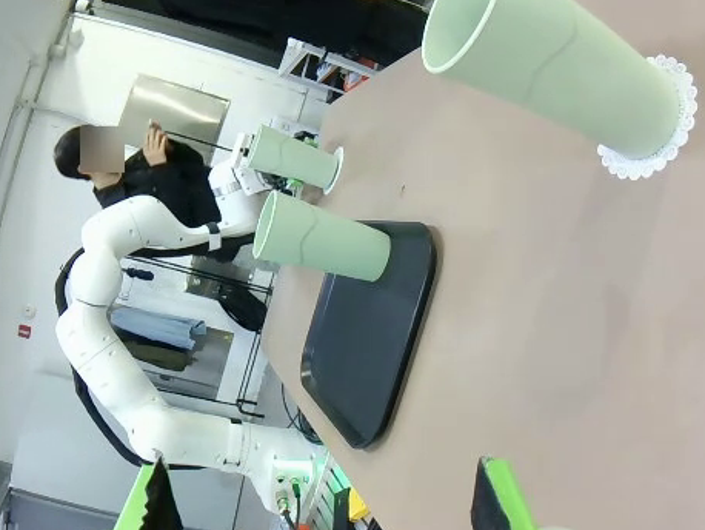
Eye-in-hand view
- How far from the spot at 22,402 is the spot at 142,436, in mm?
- 3822 millimetres.
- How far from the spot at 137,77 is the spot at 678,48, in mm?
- 4336 millimetres.
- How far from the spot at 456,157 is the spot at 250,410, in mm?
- 4231 millimetres.
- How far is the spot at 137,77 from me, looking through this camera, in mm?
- 3999 millimetres.
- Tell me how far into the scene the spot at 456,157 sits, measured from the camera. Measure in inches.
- 24 inches.
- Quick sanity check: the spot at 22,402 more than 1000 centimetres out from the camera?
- No.
